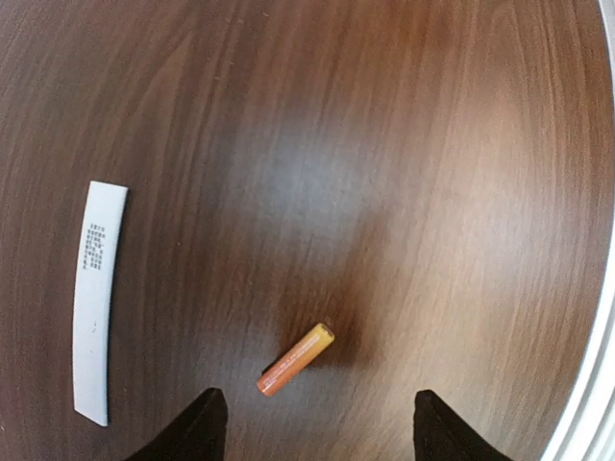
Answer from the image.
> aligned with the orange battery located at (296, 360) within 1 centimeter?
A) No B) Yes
A)
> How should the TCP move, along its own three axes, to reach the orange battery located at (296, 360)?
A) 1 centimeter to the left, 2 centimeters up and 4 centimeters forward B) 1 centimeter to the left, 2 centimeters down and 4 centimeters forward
B)
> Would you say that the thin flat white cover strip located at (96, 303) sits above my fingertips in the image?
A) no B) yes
B)
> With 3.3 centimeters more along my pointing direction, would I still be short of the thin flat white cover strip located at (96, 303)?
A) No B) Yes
B)
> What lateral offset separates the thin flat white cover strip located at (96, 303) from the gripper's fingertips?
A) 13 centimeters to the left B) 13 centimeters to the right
A)
